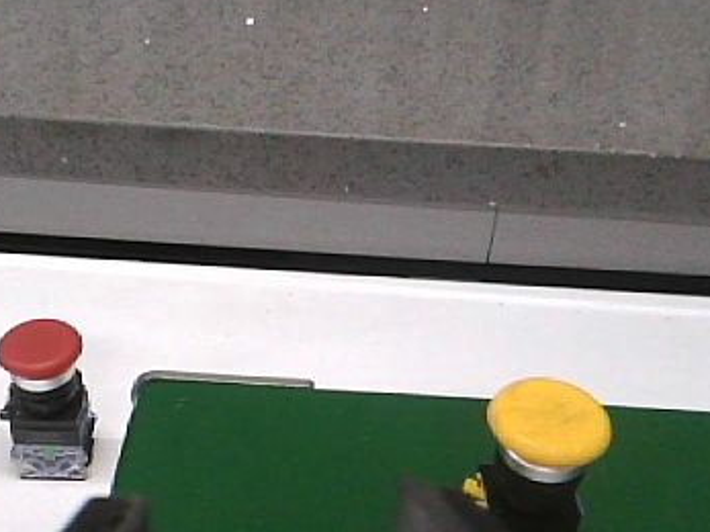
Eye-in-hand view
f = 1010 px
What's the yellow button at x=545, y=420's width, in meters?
0.039 meters
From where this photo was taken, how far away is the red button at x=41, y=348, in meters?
0.457 meters
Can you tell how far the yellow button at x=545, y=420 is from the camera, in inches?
13.3 inches
